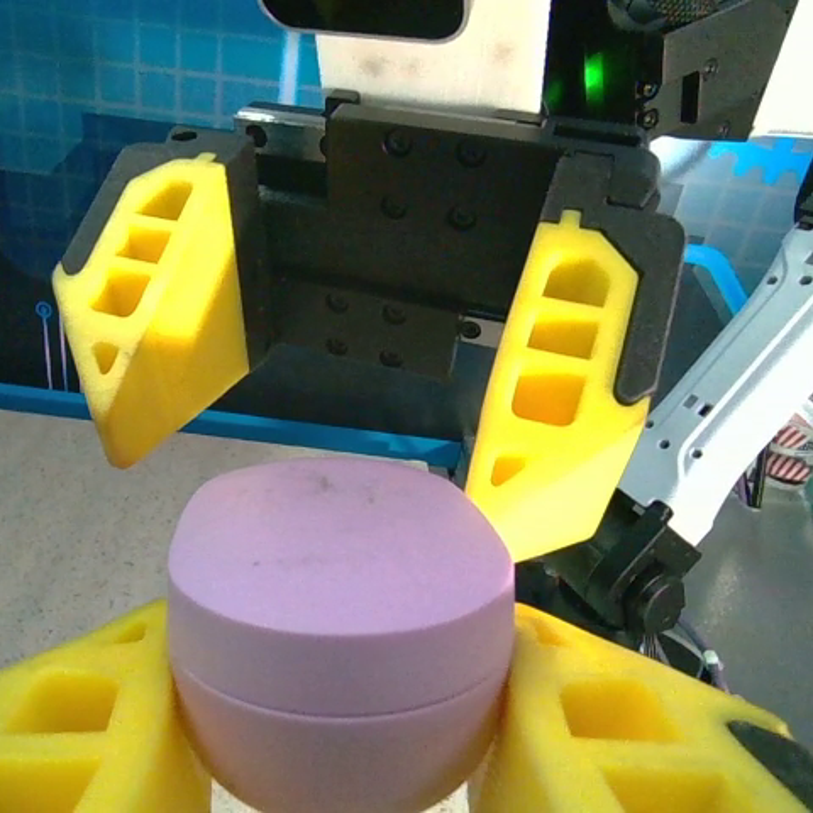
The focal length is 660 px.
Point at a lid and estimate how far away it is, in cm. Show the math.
Location: (341, 585)
Opposite edges: (170, 586), (512, 586)
Size in pixels = 512 - 170 = 342 px
True size: about 3.4 cm
Distance from the camera = focal length * true size / size in pixels = 660 * 3.4 / 342 = 6.6 cm
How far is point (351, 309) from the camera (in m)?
0.174
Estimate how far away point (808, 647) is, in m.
0.517
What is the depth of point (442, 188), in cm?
14.5
